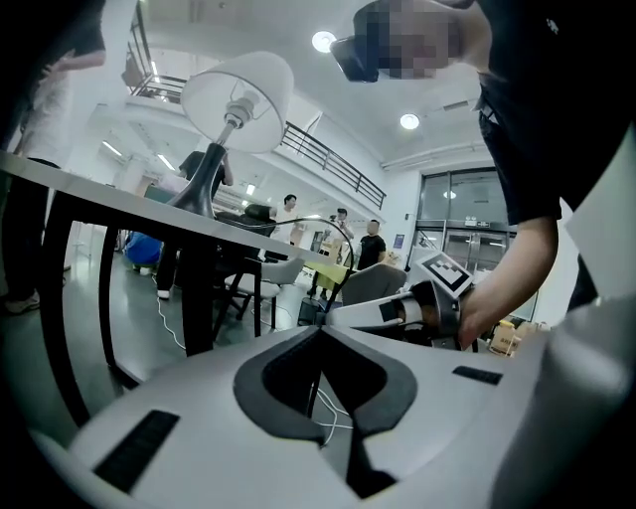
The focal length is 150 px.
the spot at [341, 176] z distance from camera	3.89m
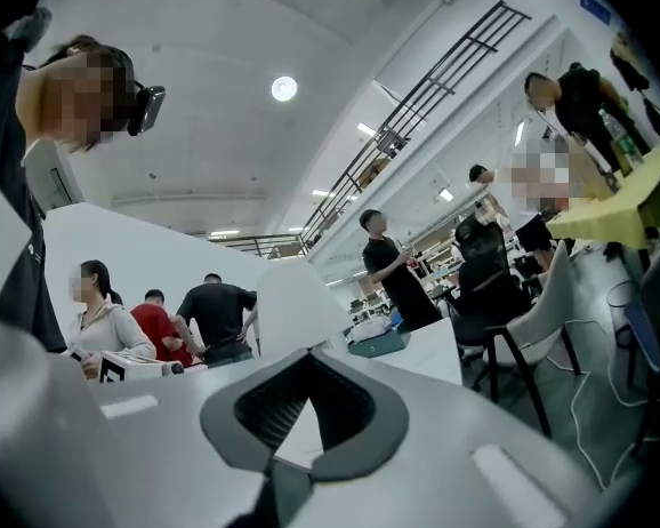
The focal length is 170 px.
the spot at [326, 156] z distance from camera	4.23m
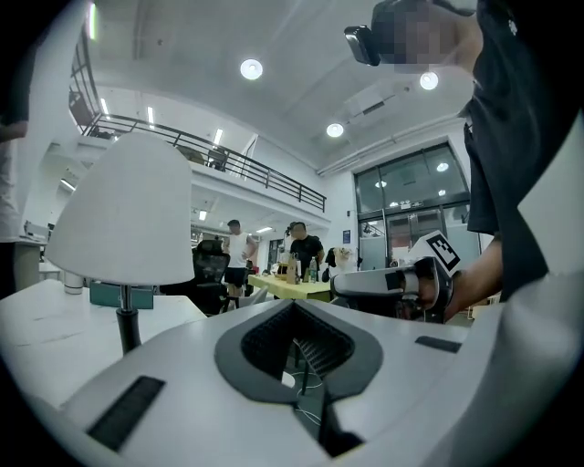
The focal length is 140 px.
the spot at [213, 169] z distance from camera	2.64m
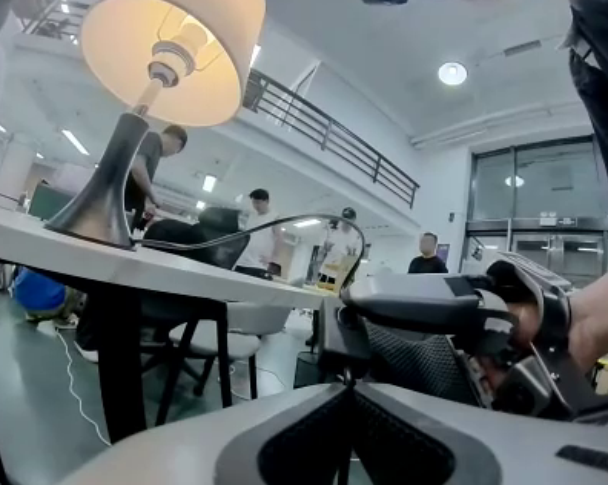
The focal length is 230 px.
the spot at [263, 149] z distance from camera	3.23m
